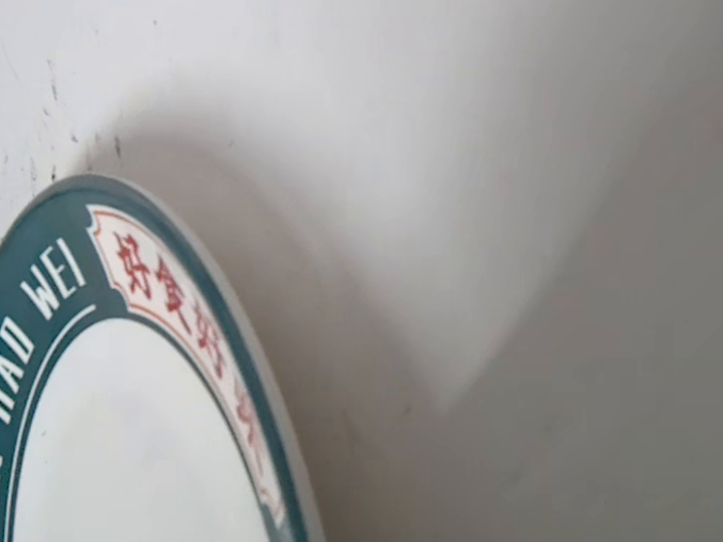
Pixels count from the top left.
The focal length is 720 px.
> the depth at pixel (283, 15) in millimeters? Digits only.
120
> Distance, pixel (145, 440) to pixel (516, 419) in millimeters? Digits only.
86
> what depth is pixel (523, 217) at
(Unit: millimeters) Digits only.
86
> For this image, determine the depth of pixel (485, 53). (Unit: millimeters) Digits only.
90
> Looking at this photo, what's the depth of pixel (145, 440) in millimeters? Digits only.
144
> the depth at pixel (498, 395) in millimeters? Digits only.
89
